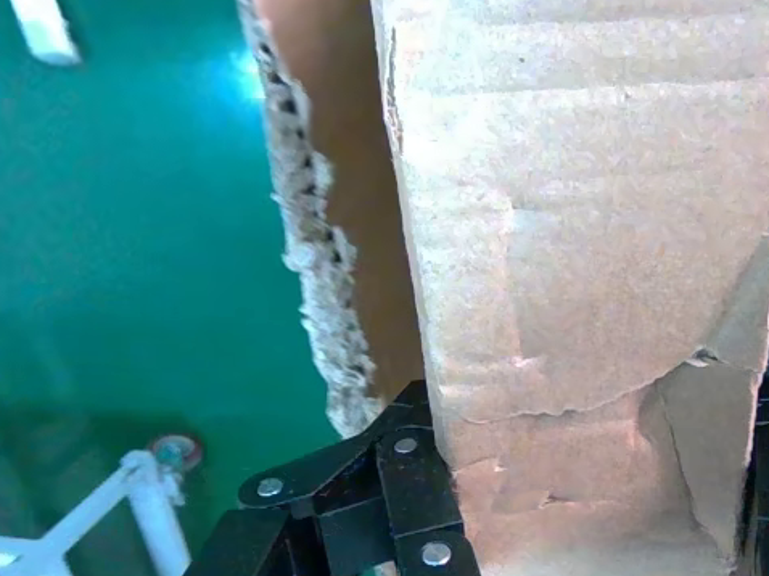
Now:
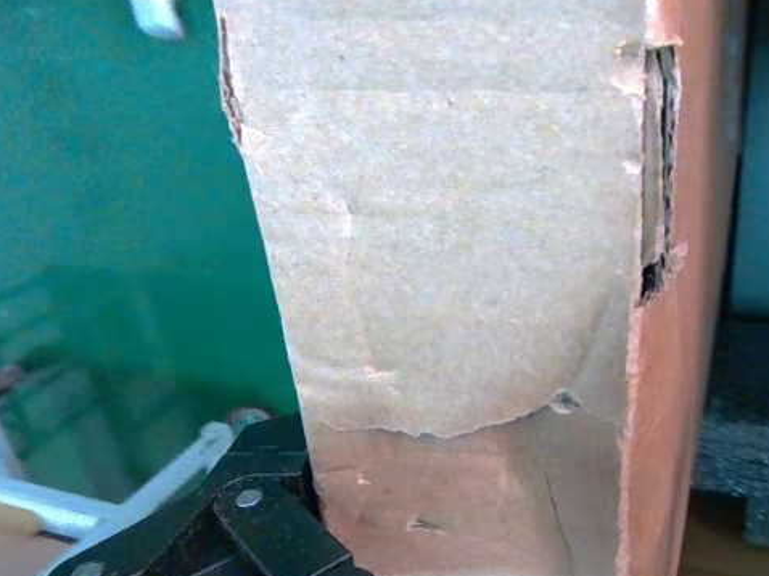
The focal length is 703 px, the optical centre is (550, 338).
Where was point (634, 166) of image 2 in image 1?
moved
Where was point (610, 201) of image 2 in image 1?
moved
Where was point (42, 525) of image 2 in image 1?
out of view
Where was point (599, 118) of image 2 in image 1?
moved
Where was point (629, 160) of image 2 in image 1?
moved
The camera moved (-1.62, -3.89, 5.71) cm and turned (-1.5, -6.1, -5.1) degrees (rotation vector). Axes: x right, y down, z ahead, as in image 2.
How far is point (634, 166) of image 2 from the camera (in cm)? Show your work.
Same point in image 1: it moved, so can't triangulate
Depth by eye: about 9.3 cm
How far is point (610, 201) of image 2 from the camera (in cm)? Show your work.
Same point in image 1: it moved, so can't triangulate
Depth by eye: about 9.5 cm
